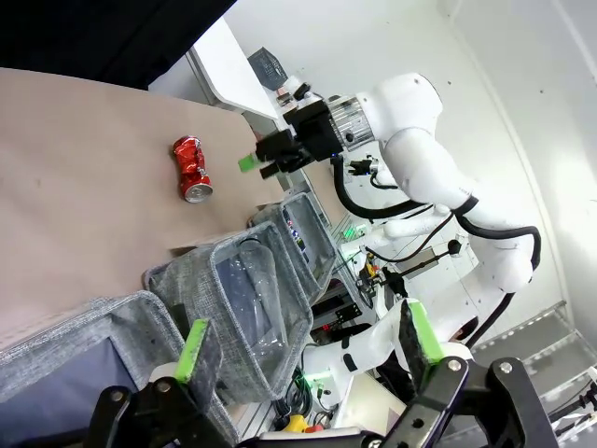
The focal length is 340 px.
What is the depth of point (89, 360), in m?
0.28
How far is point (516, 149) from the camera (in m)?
2.74
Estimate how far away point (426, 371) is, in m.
0.10
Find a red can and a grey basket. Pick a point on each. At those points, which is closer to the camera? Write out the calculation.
Red can: at (196, 184), depth ≈ 56.7 cm
Grey basket: at (187, 282), depth ≈ 39.4 cm
Compare the depths: 39.4 < 56.7
Closer to the camera: grey basket
